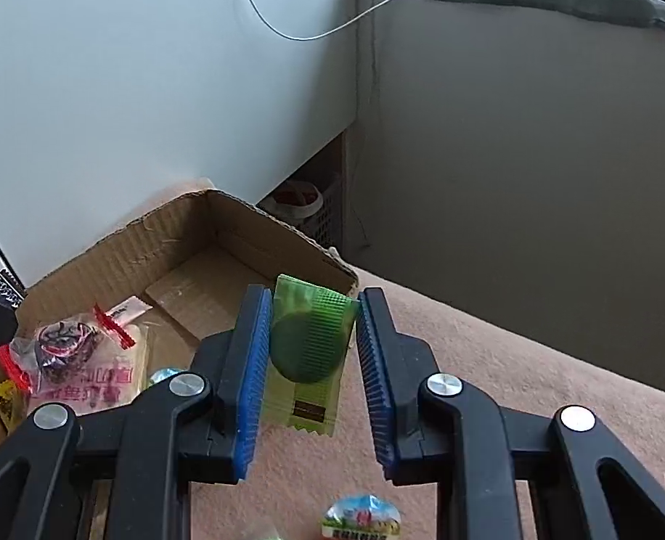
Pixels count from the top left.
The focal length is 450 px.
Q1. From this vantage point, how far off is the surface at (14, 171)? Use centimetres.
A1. I'd estimate 30.2 centimetres.

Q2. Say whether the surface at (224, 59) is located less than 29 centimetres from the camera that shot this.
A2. no

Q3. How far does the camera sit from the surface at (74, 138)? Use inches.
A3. Estimated at 13.5 inches.

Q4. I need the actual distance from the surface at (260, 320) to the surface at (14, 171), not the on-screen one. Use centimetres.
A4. I'd say 33.0 centimetres.

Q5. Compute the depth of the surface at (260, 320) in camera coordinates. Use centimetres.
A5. Approximately 10.6 centimetres.

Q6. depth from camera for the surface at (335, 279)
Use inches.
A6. It's about 11.6 inches away.

